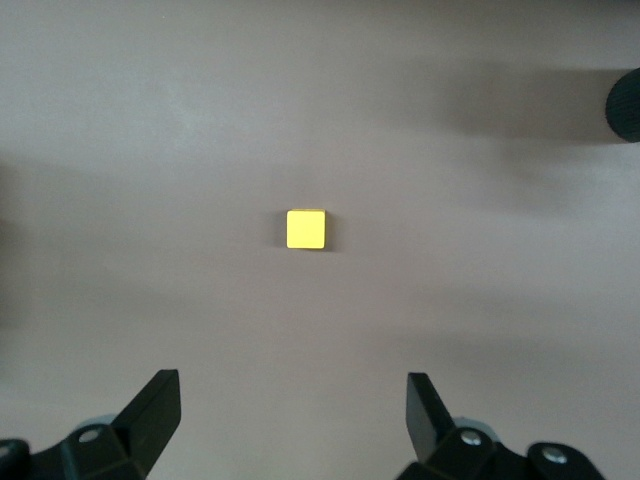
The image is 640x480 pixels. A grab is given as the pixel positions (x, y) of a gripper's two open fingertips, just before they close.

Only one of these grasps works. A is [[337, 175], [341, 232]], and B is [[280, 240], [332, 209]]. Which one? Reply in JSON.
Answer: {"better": "B", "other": "misses"}

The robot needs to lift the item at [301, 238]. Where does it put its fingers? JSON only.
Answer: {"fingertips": [[283, 227], [332, 227]]}

